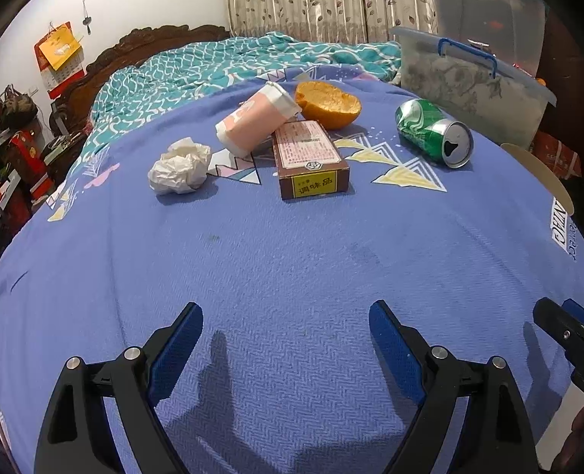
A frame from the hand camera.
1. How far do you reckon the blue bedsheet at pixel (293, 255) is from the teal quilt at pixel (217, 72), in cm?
102.8cm.
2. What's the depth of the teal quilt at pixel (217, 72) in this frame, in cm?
80.3cm.
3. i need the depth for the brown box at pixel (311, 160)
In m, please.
0.194m.
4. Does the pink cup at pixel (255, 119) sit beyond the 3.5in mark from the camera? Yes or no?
Yes.
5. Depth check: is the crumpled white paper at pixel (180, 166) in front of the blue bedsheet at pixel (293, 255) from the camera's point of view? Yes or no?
No.
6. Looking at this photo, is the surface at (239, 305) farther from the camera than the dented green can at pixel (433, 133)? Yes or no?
No.
